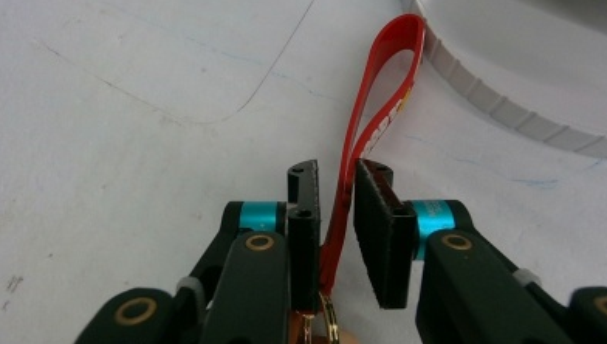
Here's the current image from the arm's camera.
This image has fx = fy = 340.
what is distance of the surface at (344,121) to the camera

Roughly 13.5 cm.

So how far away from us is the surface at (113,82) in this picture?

Close to 16.0 cm.

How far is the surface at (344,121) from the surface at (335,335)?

I'd say 7.9 cm.

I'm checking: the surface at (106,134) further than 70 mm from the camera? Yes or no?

yes

